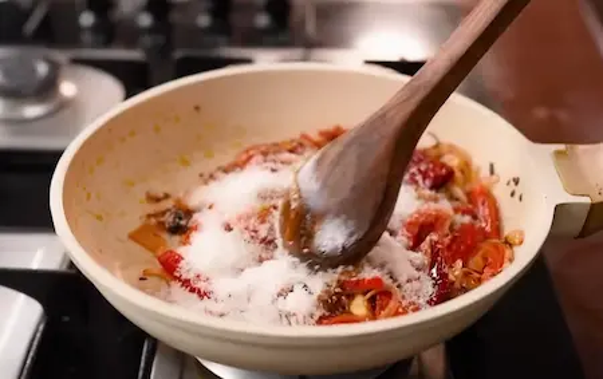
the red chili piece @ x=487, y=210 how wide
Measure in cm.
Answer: Approximately 1.1 centimeters
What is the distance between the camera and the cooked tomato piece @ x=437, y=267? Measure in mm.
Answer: Approximately 674 millimeters
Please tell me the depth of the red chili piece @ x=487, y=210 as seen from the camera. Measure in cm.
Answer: Approximately 71.3 centimeters
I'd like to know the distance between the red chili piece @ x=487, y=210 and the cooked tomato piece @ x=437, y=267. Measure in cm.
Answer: Approximately 5.6 centimeters
